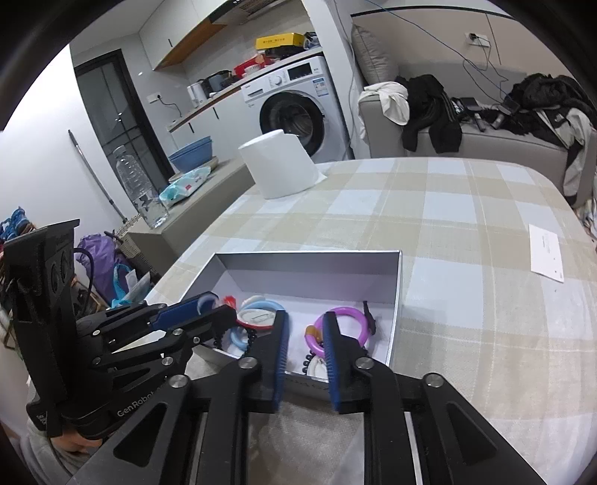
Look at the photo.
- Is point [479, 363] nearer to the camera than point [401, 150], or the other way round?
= point [479, 363]
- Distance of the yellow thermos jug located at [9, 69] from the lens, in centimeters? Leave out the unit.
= No yellow thermos jug visible.
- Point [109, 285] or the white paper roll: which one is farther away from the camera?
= point [109, 285]
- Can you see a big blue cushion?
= No.
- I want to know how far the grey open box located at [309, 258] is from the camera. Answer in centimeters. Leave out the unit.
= 18.5
